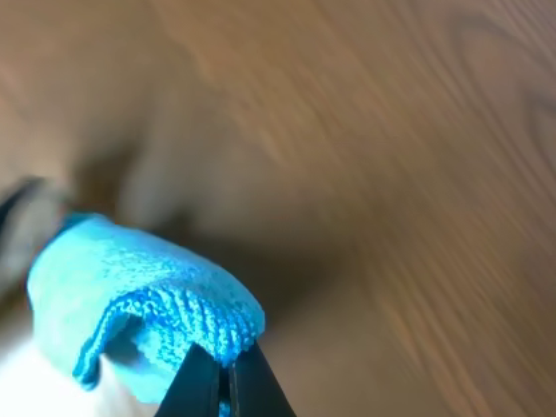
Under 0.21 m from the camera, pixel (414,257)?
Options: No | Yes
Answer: No
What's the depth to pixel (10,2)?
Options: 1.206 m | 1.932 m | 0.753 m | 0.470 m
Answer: 0.470 m
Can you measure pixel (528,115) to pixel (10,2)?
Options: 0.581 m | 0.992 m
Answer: 0.581 m
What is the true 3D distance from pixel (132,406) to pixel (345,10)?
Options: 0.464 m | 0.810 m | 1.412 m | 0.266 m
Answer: 0.464 m
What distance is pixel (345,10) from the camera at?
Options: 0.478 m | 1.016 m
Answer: 0.478 m
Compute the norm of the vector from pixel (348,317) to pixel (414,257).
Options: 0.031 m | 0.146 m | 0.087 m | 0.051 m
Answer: 0.087 m
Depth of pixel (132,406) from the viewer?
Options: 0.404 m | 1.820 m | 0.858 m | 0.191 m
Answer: 0.404 m
